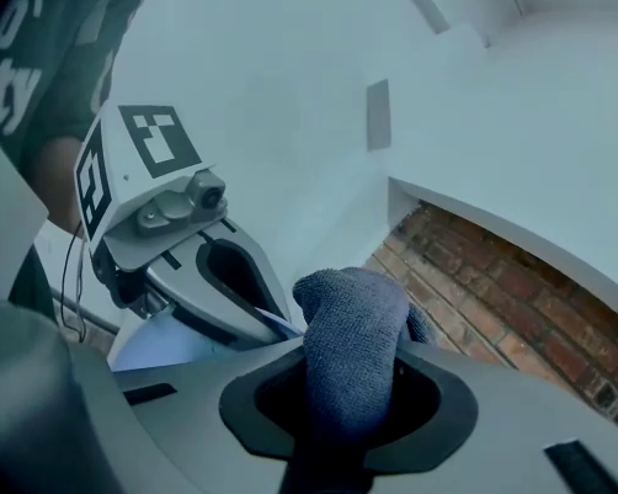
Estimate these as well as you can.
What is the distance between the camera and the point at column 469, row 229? approx. 38.4 centimetres
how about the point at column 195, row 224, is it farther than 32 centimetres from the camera nope
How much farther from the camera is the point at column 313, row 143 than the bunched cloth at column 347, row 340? approx. 51.7 centimetres
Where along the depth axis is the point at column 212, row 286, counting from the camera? approx. 11.5 centimetres
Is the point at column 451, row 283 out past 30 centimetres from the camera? yep
